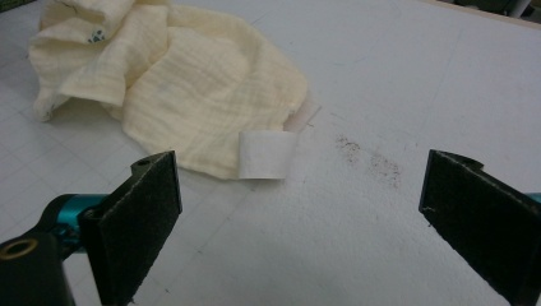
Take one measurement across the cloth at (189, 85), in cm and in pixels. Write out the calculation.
Real size ≈ 19.7 cm
Opposite edges: (37, 34), (288, 118)
Size in pixels = √((288 − 37)² + (118 − 34)²) = 265 px
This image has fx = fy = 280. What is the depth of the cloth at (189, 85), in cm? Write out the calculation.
Depth = focal length × real size / size in pixels = 280 × 19.7 / 265 = 20.8 cm
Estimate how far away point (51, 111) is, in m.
0.211
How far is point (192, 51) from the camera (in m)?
0.219
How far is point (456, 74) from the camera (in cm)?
25.7
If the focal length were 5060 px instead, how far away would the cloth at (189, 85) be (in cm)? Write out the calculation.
Depth = focal length × real size / size in pixels = 5060 × 19.7 / 265 = 376.2 cm
